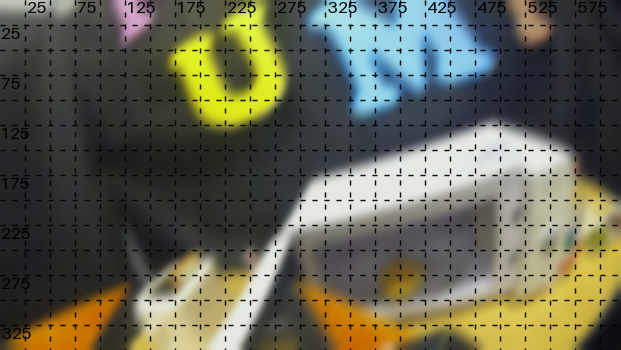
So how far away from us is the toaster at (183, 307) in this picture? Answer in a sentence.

The depth is 16.6 inches.

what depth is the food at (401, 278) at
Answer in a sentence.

The depth is 17.6 inches.

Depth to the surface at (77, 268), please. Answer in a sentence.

Its depth is about 25.8 inches.

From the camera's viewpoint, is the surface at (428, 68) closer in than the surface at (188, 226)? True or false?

True.

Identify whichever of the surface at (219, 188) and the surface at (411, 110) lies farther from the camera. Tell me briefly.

Farther: the surface at (219, 188)

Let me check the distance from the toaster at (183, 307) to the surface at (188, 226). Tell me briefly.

Best guess: 18.6 inches.

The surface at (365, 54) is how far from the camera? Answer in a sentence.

It's 24.6 inches away.

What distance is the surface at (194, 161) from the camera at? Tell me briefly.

About 31.5 inches from the camera.

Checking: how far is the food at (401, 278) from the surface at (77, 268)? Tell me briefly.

roughly 33.5 inches

